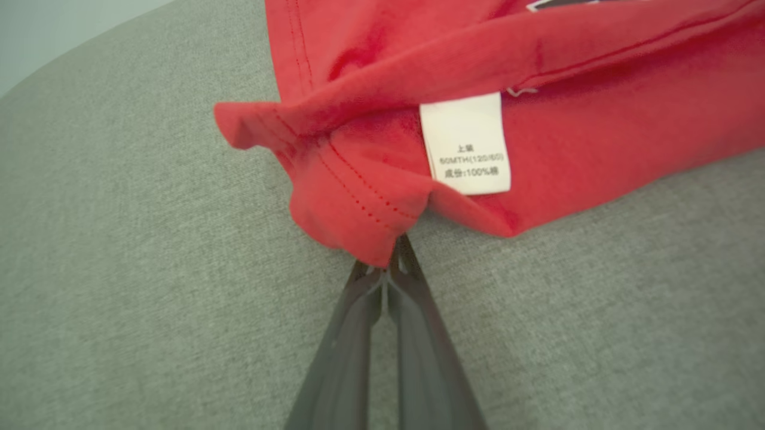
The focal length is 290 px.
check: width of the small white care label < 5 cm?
yes
